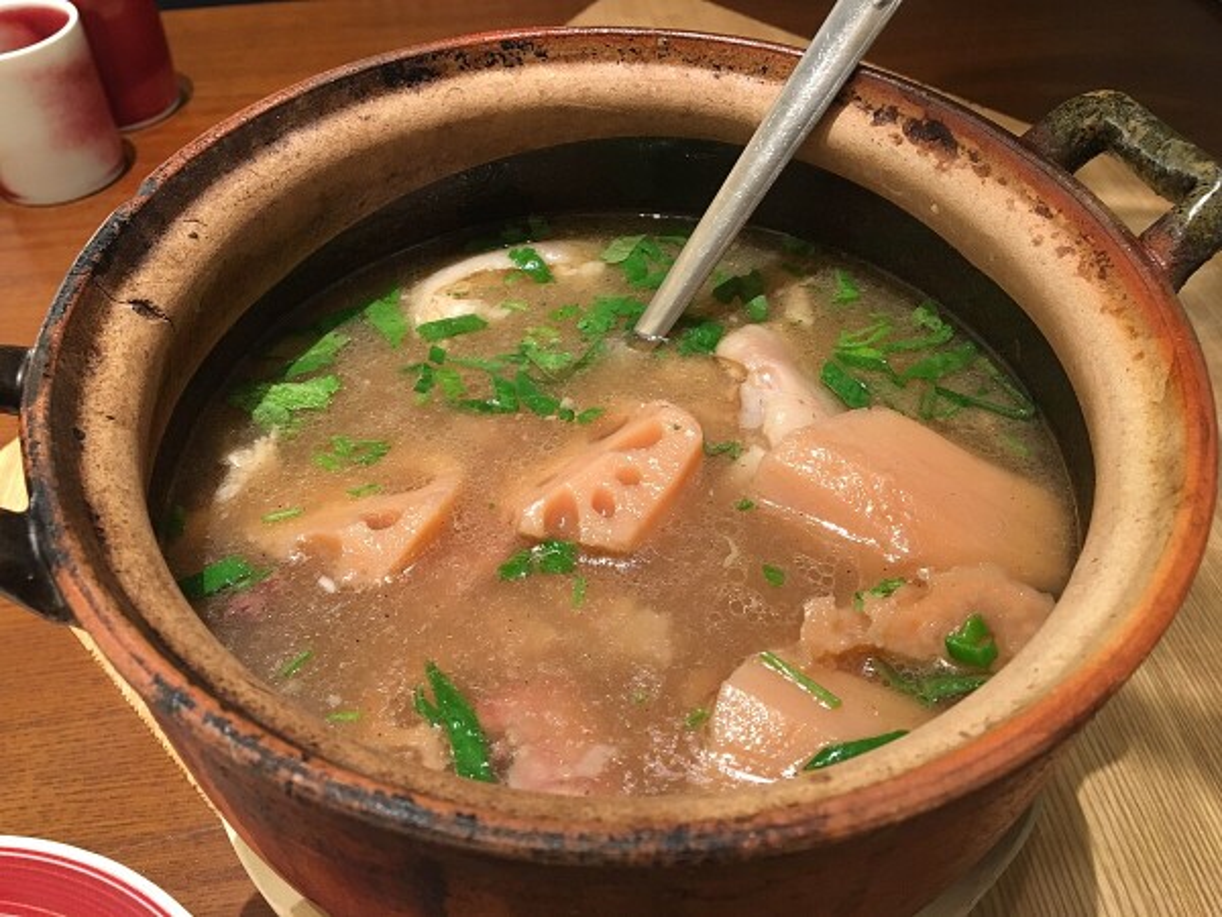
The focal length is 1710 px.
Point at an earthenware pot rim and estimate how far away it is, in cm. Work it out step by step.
Pixel: (587, 820)
Endpoints: (49, 551), (1190, 575)
Size in pixels = √((1190 - 49)² + (575 - 551)²) = 1141 px
Real size ≈ 22.1 cm
Distance = focal length × real size / size in pixels = 1710 × 22.1 / 1141 = 33.1 cm
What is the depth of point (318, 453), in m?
0.470
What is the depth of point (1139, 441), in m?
0.393
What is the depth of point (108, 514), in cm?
37.4
